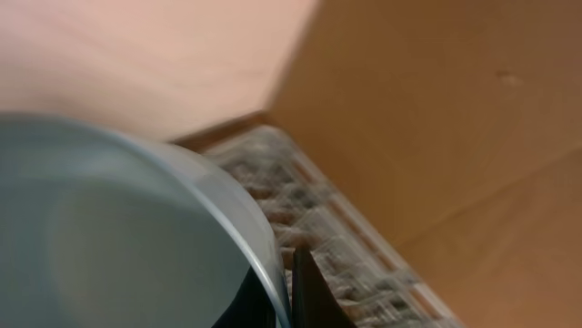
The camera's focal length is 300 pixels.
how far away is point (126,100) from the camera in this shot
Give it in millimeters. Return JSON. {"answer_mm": 403}
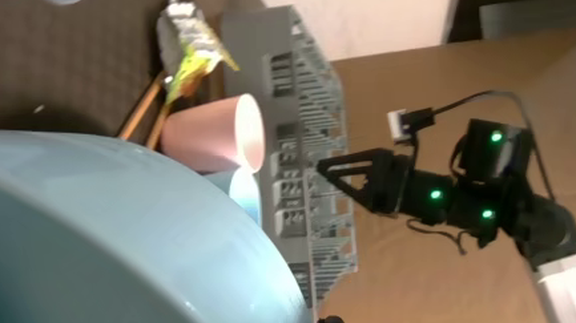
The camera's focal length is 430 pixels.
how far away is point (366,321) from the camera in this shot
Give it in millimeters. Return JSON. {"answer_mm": 1088}
